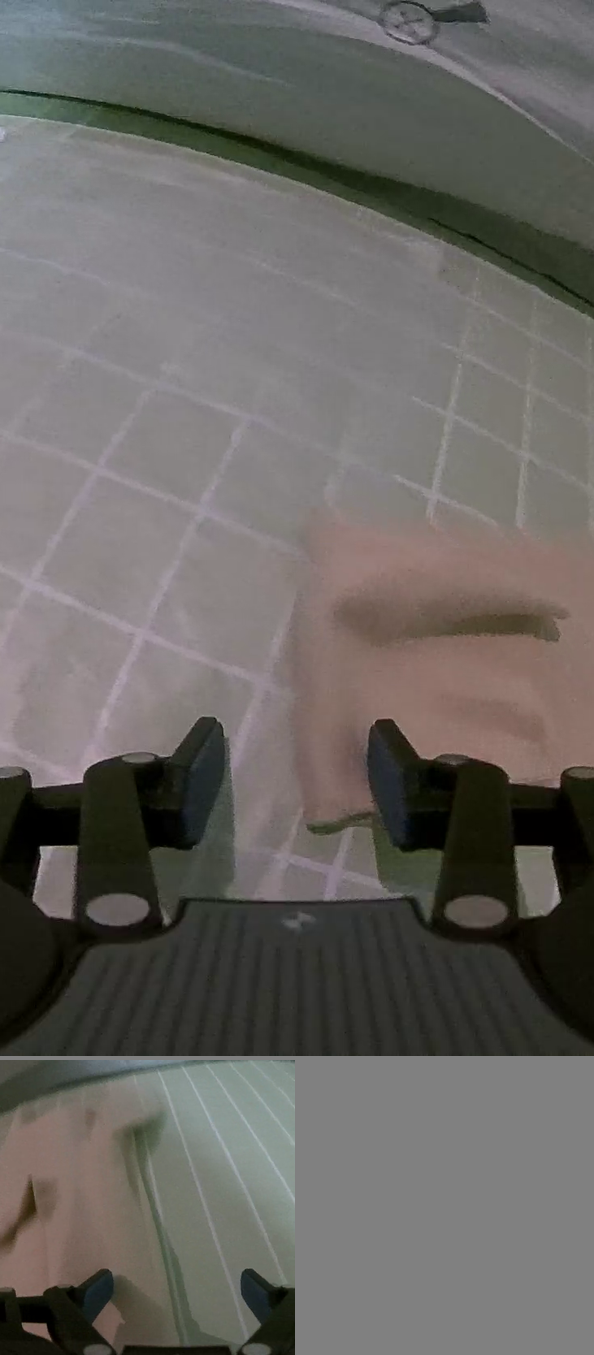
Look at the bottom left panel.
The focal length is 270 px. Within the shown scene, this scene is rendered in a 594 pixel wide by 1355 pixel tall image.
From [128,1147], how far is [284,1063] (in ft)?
1.057

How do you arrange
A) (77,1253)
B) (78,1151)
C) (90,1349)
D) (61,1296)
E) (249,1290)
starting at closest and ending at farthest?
(90,1349) → (61,1296) → (249,1290) → (77,1253) → (78,1151)

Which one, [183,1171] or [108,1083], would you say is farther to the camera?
[108,1083]

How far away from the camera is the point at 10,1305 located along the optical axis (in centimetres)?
7.8

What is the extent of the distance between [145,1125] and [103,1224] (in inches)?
5.72

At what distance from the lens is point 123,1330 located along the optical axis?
0.148 metres

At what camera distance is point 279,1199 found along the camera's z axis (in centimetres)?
20.9

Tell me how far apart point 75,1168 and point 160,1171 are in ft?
0.254

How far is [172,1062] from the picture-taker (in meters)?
0.376

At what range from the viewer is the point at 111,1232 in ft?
0.641

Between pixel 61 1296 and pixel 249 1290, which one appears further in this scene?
pixel 249 1290

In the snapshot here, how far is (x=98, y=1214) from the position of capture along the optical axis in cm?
20.1

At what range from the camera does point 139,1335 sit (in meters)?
0.145

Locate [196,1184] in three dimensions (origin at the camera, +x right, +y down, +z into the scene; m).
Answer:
(0.042, -0.020, 0.232)

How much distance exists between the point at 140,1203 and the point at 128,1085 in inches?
8.73

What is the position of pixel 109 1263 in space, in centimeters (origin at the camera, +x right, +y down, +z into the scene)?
(-2.7, 3.8, 18.3)

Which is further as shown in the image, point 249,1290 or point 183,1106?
point 183,1106

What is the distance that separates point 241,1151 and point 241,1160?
0.041 feet

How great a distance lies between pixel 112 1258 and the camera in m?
0.185

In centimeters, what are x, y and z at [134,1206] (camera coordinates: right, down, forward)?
(-1.0, 0.0, 21.2)

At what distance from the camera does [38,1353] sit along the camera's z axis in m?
0.053

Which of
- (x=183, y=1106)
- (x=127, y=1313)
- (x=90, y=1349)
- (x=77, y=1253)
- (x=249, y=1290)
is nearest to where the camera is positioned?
(x=90, y=1349)

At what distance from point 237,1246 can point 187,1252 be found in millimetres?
37
